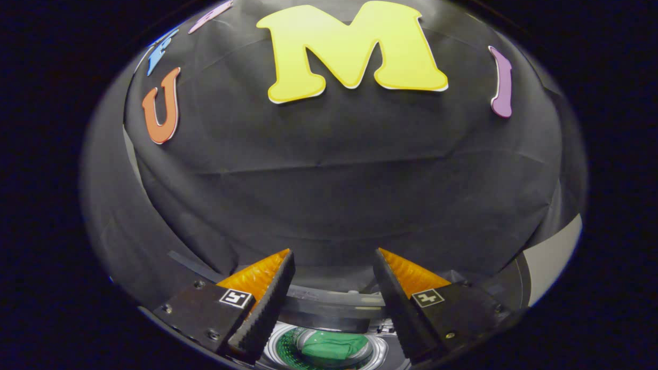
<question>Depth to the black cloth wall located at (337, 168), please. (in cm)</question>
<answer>40.9 cm</answer>
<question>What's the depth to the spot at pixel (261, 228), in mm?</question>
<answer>588 mm</answer>
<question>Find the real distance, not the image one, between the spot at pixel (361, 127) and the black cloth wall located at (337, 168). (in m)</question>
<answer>0.127 m</answer>
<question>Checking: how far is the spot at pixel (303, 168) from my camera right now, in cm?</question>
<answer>41.9 cm</answer>
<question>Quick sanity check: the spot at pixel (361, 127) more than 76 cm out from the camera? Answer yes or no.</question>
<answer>no</answer>
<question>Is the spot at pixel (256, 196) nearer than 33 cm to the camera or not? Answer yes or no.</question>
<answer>no</answer>
